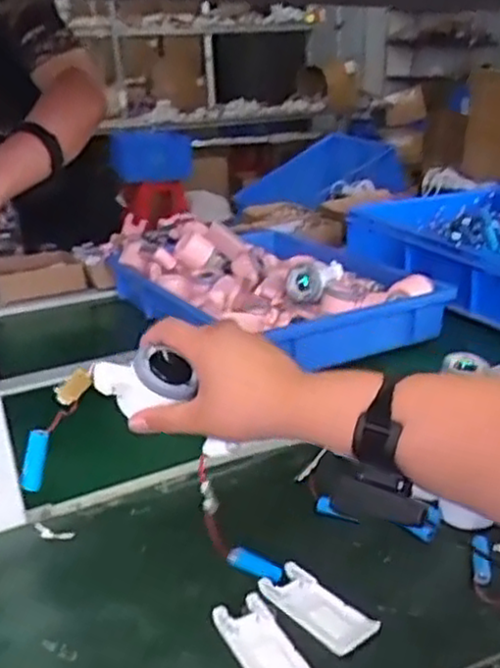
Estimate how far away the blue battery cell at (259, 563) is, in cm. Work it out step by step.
Edges: (228, 554), (283, 579)
True size ≈ 5.2 cm
Size in pixels = √((283 - 228)² + (579 - 554)²) = 60 px
Focal length ≈ 710 px
Distance = focal length × true size / size in pixels = 710 × 5.2 / 60 = 61.5 cm
